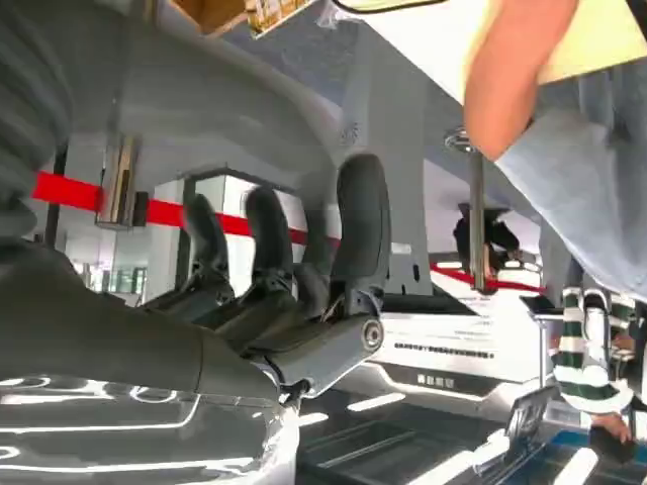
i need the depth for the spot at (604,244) 53.2 cm.
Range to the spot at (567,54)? 46.3 cm.
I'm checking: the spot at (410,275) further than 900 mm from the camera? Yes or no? Yes.
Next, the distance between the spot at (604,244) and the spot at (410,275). 71.6 cm.
